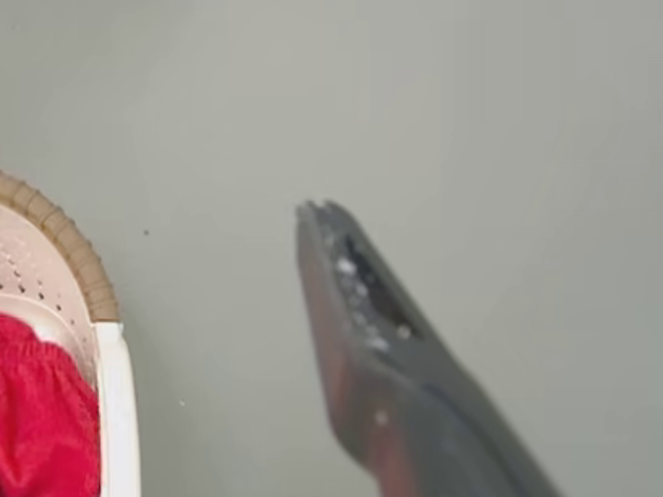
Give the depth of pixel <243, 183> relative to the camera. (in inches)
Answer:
18.0 in
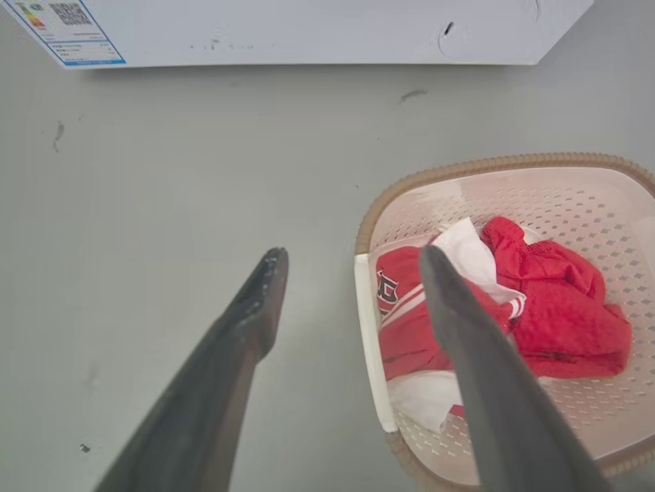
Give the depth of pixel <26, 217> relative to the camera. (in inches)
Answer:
17.1 in
